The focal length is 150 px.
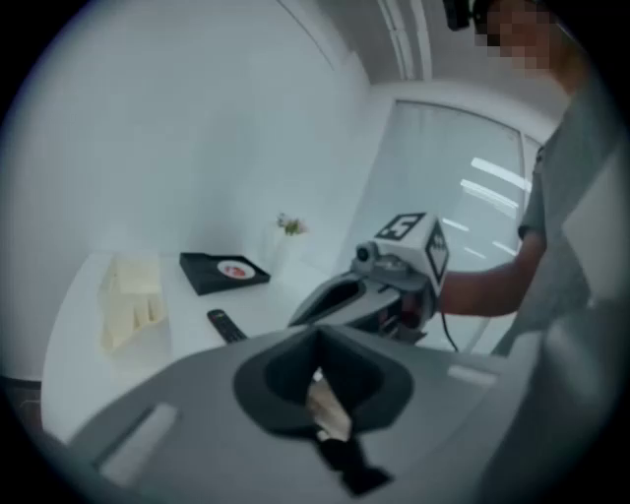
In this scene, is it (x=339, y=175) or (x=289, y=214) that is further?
(x=339, y=175)

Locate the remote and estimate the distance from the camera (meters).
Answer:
[227, 326], 0.290 meters

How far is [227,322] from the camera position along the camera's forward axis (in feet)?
0.990

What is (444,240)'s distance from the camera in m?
0.131

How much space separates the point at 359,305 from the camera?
0.386 ft

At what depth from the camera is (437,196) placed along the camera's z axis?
75.0 cm

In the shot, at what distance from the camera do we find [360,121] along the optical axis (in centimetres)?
97.6

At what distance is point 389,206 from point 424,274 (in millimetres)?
923

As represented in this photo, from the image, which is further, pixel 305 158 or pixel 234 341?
pixel 305 158

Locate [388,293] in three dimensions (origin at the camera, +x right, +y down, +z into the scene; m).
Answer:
(0.064, 0.037, 0.121)

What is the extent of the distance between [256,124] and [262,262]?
70.4 cm

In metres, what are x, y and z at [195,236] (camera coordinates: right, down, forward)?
(-0.504, -0.063, 0.518)

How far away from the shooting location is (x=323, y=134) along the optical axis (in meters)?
0.828

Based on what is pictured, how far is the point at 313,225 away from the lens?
1.130m

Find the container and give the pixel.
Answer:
[131, 300]

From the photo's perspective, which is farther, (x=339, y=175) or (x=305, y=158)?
(x=339, y=175)

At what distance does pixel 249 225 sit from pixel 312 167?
0.546 meters

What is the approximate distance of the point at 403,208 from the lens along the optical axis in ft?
2.791

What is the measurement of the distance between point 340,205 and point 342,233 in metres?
0.214
